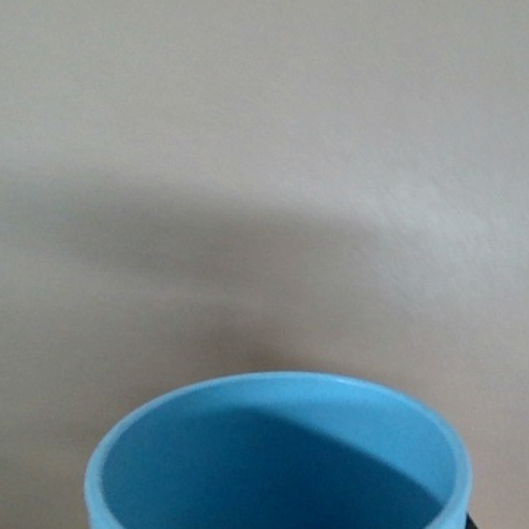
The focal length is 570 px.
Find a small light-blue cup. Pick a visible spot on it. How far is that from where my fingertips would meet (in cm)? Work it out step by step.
Where the fingertips would meet: at (293, 510), depth ≈ 16.4 cm
Small light-blue cup: at (279, 513), depth ≈ 16.0 cm
Ahead = object depth − fingertip depth = 16.0 − 16.4 = -0.4 cm
Right of the fingertips ≈ -0.4 cm
Down from the fingertips ≈ -0.1 cm
Distance = √(ahead² + right² + down²) = √((-0.4)² + (-0.4)² + (-0.1)²) = 0.6 cm
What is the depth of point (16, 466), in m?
0.299
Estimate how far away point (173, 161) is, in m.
0.279
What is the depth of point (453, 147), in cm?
27.9
